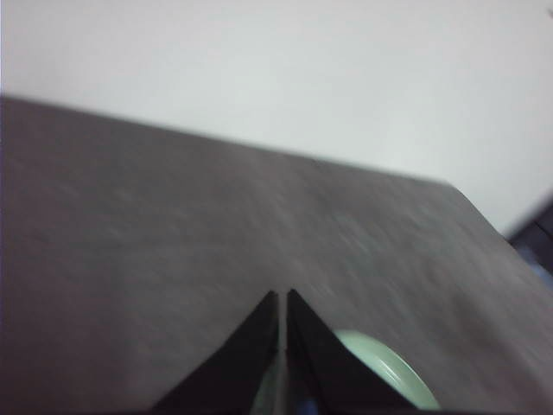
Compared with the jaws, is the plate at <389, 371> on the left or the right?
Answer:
Right!
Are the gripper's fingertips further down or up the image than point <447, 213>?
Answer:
Down.
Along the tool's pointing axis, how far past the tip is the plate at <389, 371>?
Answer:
Approximately 29.5 centimeters.
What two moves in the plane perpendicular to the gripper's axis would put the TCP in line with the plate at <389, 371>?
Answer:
13.5 centimeters to the right; 30.2 centimeters down.
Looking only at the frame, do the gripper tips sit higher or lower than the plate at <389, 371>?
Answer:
Higher.
